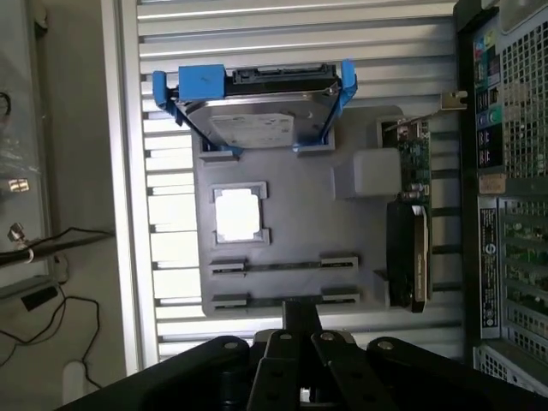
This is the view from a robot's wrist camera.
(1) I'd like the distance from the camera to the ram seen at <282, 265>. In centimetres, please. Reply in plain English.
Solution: Its depth is about 34.4 centimeters.
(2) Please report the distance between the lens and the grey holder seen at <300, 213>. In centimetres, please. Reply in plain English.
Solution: 34.5 centimeters from the camera.
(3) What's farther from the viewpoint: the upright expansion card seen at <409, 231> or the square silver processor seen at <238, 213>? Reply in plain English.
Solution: I'd go with the square silver processor.
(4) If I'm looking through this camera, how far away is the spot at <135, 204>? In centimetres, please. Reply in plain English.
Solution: About 36.0 centimeters from the camera.
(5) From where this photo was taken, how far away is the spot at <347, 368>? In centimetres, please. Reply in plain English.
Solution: About 8.7 centimeters.
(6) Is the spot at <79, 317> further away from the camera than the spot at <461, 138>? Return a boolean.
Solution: True
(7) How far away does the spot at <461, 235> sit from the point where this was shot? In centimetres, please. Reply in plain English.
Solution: Estimated at 34.9 centimeters.
